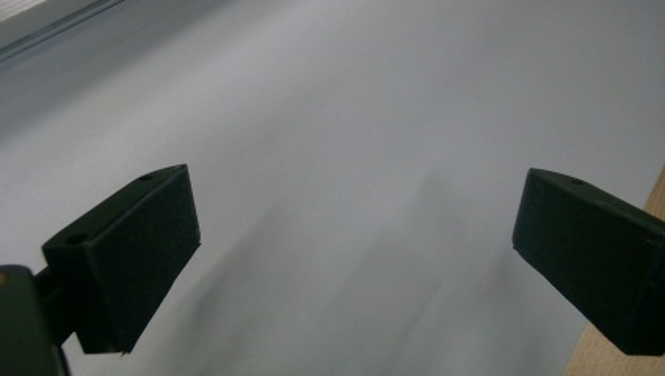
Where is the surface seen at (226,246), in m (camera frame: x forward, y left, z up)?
(0.120, 0.038, -0.021)

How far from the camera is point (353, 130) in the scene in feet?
0.482

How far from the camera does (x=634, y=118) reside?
15.8 cm

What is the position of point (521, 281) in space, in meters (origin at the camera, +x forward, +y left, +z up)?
(0.120, -0.067, -0.033)

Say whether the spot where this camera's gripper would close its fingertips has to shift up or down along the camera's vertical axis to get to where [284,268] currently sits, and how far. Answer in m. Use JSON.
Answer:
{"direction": "down", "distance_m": 0.026}

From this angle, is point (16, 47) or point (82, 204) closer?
point (82, 204)

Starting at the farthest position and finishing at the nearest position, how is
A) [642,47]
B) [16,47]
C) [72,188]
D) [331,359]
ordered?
[642,47]
[16,47]
[72,188]
[331,359]

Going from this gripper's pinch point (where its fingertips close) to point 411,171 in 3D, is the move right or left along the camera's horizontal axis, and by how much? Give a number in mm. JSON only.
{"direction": "right", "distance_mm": 22}

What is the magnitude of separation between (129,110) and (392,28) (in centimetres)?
13.3

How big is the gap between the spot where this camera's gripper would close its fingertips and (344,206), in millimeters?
20

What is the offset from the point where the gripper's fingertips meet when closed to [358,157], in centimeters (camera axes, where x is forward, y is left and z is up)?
(2.9, -0.1, 1.5)

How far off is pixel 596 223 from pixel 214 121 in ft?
0.441

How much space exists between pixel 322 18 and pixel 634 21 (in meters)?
0.175

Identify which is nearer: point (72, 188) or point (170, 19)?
point (72, 188)

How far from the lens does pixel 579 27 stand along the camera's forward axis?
0.610ft

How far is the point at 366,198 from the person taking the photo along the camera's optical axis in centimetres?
13.2

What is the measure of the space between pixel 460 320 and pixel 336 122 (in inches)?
3.56

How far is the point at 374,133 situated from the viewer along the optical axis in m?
0.146

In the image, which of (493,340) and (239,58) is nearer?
(493,340)

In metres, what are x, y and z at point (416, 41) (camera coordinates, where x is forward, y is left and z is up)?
(0.174, -0.043, 0.075)

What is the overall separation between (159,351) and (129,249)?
5.5 cm

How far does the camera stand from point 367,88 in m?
0.158

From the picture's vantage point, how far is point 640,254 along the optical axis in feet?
0.202

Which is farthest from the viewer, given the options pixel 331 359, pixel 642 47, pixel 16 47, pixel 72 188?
pixel 642 47

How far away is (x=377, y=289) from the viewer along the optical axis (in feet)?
0.382

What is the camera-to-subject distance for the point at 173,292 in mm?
112

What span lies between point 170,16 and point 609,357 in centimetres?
23.4
